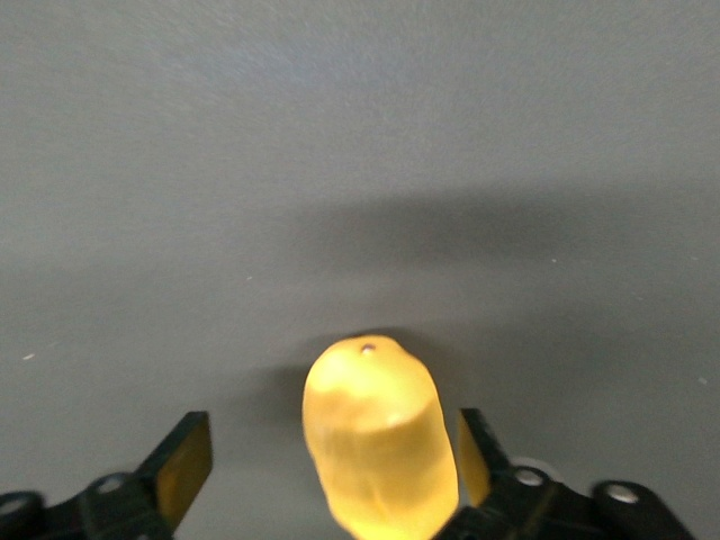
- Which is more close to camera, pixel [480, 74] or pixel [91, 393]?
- pixel [480, 74]
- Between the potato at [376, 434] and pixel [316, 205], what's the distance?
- 89 mm
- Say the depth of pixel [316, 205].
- 170 mm
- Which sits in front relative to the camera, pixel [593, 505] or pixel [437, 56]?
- pixel [593, 505]
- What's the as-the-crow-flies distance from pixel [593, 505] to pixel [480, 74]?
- 137 mm
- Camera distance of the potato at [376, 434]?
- 155 mm
